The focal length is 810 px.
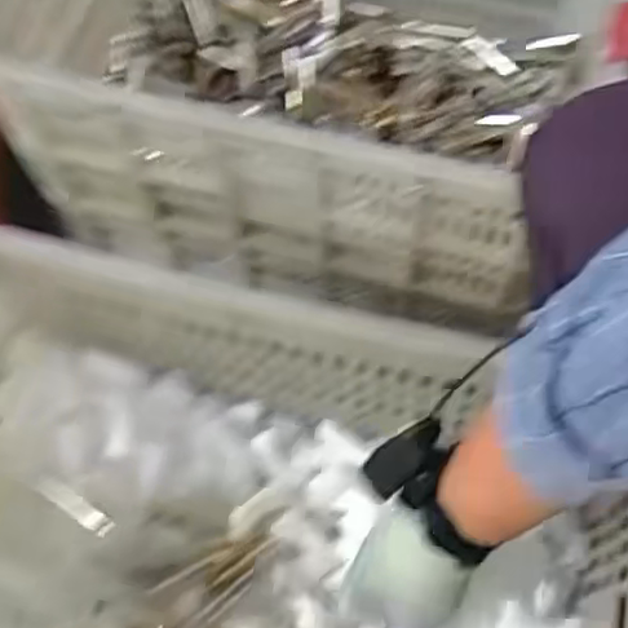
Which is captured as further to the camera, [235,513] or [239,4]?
[239,4]

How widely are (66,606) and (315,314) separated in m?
0.30

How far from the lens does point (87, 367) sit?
0.71 metres

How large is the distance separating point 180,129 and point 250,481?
0.994 ft

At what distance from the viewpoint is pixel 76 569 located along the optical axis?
2.146ft

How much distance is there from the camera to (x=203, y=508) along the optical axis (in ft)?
2.30

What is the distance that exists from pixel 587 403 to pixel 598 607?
0.27 m

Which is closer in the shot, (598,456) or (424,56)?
(598,456)

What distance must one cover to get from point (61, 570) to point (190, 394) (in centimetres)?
16.8

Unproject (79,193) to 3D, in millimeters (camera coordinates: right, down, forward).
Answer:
(-221, -115, 778)

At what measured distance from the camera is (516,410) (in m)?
0.42

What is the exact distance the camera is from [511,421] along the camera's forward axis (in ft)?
1.42

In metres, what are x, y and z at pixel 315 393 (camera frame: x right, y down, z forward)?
(0.002, 0.065, 0.674)

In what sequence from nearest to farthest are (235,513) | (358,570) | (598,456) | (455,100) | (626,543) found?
1. (598,456)
2. (626,543)
3. (358,570)
4. (235,513)
5. (455,100)

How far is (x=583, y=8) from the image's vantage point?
84.4cm

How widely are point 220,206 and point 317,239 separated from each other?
0.09 m

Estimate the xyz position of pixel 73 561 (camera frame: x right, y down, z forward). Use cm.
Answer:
(-18.9, 19.4, 65.5)

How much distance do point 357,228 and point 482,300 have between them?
0.14m

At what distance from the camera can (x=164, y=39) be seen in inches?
33.49

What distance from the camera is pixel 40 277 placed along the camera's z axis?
0.59 meters

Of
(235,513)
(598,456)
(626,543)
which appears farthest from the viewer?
(235,513)

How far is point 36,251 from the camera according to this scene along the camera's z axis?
57.6cm
